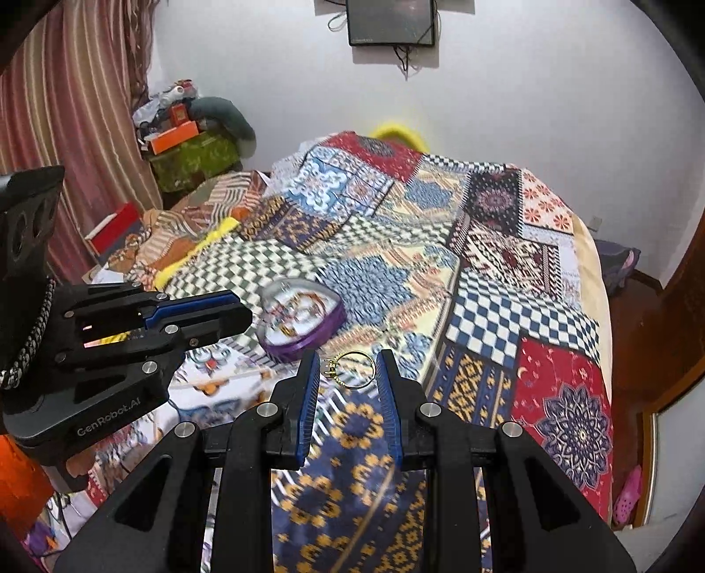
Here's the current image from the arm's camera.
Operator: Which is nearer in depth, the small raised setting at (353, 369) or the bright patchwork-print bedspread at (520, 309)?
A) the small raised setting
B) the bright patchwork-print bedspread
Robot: A
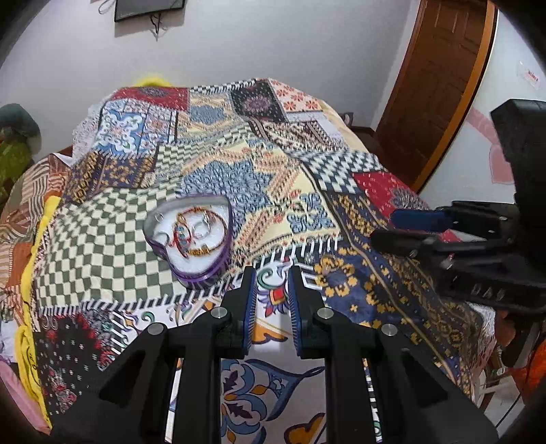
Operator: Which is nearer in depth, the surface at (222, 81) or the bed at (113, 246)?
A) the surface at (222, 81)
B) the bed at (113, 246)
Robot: B
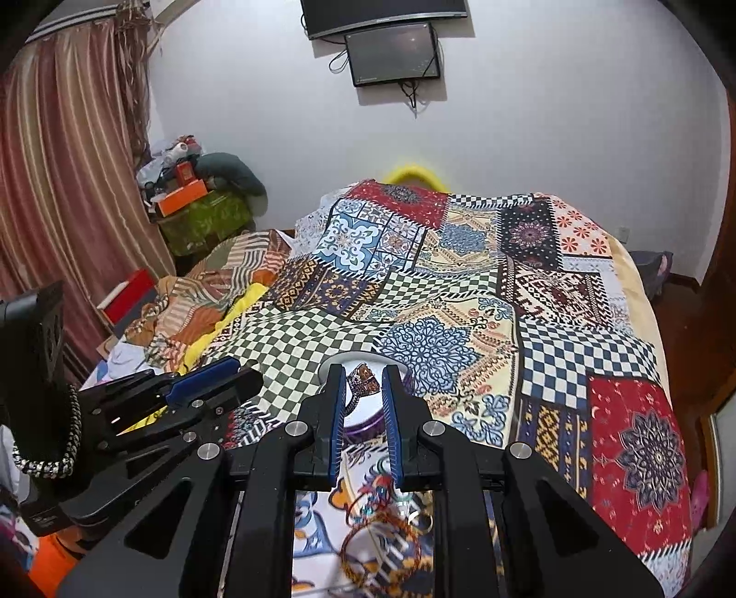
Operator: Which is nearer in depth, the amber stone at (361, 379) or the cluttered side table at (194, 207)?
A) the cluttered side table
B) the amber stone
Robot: B
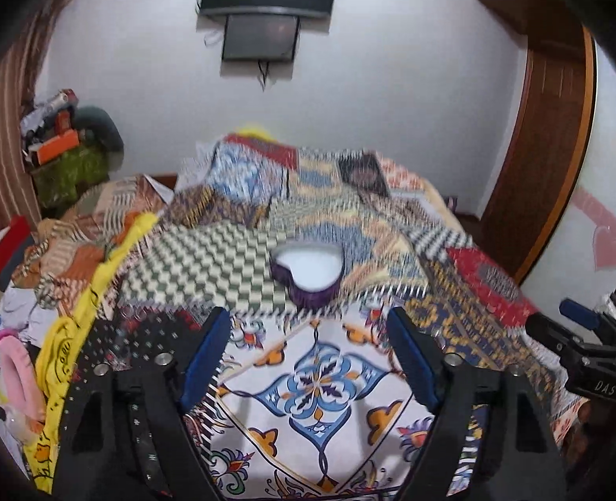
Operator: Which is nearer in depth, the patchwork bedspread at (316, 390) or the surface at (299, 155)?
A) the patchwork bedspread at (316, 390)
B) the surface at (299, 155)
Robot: A
